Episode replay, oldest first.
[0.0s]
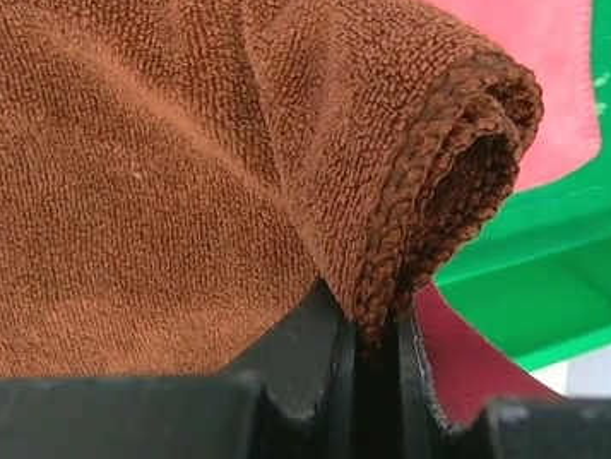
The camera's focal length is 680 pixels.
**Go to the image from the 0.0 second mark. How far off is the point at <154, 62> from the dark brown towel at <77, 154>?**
0.030 m

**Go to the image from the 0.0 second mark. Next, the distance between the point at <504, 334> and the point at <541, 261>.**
0.060 m

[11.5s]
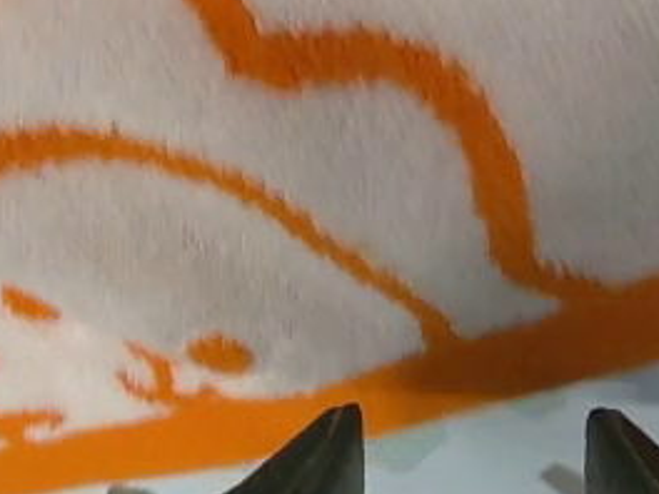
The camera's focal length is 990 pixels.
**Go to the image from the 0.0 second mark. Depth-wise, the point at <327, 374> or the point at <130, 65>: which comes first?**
the point at <327, 374>

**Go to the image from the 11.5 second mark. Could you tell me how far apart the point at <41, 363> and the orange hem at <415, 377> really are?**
0.070 m

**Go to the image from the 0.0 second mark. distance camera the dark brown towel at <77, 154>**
0.167 m

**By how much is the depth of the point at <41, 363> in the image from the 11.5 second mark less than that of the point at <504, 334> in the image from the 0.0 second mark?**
0.102 m

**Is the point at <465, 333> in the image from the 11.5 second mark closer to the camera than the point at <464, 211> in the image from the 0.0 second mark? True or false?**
false

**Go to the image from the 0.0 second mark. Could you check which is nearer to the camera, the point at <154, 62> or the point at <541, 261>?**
the point at <154, 62>

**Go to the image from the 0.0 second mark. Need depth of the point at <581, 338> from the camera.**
0.284 m

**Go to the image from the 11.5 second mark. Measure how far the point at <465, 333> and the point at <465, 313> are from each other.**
0.004 m

